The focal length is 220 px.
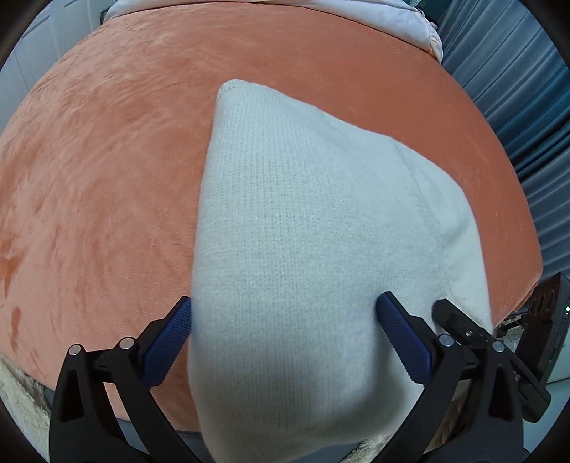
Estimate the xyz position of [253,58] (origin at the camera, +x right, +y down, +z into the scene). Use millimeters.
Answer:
(-54, -289, 281)

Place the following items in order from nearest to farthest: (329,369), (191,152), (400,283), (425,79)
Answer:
(329,369)
(400,283)
(191,152)
(425,79)

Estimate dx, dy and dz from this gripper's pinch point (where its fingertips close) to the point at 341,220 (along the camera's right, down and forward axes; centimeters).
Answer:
(3.7, -4.1, 1.0)

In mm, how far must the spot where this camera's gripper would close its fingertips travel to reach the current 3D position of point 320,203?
58

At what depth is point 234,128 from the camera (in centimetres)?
15.5

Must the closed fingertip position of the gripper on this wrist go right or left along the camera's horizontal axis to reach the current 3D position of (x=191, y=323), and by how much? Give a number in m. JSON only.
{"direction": "left", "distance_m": 0.055}

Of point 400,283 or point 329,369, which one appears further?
point 400,283

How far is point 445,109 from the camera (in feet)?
1.434

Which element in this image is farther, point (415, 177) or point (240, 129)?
point (415, 177)

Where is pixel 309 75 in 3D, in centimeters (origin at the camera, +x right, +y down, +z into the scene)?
(3.9, -25.7, 29.4)

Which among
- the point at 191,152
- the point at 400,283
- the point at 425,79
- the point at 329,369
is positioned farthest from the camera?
the point at 425,79

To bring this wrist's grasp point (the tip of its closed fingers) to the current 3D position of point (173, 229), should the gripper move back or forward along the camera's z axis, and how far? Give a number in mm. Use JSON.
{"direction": "forward", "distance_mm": 35}

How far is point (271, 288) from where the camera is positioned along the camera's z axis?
0.112m

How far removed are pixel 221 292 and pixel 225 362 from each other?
0.128 ft

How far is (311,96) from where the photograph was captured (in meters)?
0.270

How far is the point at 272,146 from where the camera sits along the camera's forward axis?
0.488 ft

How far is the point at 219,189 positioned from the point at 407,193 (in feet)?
0.561

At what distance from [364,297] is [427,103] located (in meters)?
0.553

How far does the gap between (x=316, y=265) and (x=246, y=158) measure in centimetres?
8.4

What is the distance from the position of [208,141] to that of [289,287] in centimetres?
17.3

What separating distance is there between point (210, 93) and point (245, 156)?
16.8cm

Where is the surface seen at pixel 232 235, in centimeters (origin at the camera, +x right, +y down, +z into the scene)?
(-3.0, 0.3, 12.2)

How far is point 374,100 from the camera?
316 mm

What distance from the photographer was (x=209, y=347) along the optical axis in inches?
4.03

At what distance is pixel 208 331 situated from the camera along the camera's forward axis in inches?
4.15

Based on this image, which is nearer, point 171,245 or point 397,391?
point 397,391

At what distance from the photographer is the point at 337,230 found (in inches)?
5.36
